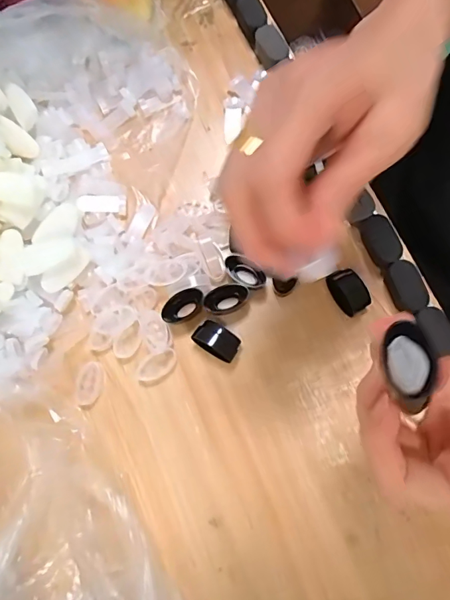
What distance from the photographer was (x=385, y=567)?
0.905ft

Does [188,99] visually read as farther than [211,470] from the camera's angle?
Yes

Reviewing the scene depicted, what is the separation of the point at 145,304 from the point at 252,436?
128 mm

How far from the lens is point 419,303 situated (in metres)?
0.295

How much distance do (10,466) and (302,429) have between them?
19.5 centimetres

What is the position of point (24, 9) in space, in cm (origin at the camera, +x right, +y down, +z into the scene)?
(-15.0, -21.7, 31.5)

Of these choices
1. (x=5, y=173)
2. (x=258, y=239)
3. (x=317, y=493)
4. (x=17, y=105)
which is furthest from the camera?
(x=17, y=105)

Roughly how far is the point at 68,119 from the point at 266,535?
36.7 cm

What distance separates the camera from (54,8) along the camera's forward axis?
1.040ft

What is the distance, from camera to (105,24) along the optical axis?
1.119 feet

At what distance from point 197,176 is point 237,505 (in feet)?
0.836

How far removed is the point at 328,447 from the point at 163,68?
0.336 meters

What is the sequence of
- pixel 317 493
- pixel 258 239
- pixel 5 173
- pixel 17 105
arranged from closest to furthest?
1. pixel 258 239
2. pixel 317 493
3. pixel 5 173
4. pixel 17 105

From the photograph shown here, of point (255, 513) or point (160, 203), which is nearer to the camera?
point (255, 513)

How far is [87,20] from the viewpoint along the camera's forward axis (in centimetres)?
33.4

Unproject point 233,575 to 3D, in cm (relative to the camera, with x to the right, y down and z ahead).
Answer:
(0.6, 18.5, 28.4)

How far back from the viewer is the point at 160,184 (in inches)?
13.85

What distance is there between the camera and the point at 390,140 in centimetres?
17.6

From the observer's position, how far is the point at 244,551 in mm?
287

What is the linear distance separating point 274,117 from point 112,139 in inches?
9.42

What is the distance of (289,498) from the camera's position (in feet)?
0.962

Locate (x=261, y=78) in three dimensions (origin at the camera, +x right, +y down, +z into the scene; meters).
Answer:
(0.031, -0.188, 0.359)

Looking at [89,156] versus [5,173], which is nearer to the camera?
[5,173]
